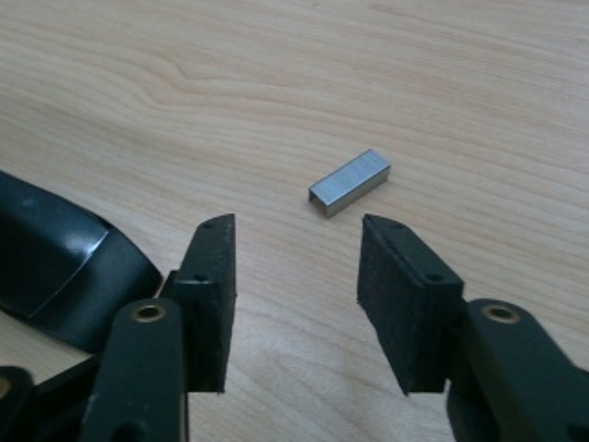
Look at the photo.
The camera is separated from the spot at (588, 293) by 5.9 inches.
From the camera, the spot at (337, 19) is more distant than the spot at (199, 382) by 7.1 inches.
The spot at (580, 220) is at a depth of 6.5 inches.
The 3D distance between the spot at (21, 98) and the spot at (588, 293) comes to 11.7 inches.
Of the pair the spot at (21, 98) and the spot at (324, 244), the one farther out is the spot at (21, 98).
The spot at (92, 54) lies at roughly 9.8 inches from the camera.
